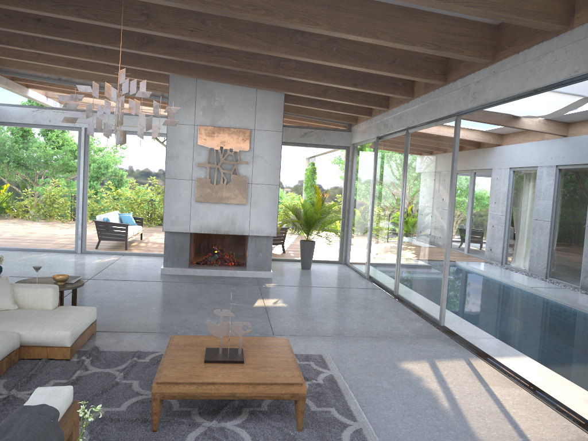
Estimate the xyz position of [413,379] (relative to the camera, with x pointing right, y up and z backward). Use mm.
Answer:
(1103, -1468, -4692)

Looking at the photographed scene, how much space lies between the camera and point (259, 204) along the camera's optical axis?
925cm

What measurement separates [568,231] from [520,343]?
17.5 ft

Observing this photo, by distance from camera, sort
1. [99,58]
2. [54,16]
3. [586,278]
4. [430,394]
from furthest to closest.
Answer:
[586,278], [99,58], [54,16], [430,394]

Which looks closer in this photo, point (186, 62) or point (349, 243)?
point (186, 62)

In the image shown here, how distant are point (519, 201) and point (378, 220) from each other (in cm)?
481

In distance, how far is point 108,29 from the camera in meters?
7.02

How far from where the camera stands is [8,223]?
35.3ft

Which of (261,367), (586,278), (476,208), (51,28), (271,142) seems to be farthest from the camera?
(476,208)

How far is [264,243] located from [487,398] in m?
5.67

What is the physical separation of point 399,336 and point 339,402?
219 cm

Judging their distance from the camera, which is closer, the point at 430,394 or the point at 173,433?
the point at 173,433

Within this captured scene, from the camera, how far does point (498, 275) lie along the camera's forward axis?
11200 millimetres

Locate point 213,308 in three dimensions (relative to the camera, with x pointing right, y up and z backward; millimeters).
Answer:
(-1081, -1190, -6873)

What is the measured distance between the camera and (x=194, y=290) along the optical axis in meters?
7.91

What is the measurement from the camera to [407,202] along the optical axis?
815 centimetres

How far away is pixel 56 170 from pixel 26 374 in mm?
7516

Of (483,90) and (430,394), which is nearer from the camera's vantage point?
(430,394)

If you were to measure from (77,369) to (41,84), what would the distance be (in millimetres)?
8186

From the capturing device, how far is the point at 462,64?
6.06m

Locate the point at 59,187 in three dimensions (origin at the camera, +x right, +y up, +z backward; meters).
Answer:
(-4.99, 0.70, -10.84)

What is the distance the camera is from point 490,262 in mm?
13360

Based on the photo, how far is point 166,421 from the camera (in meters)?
3.55
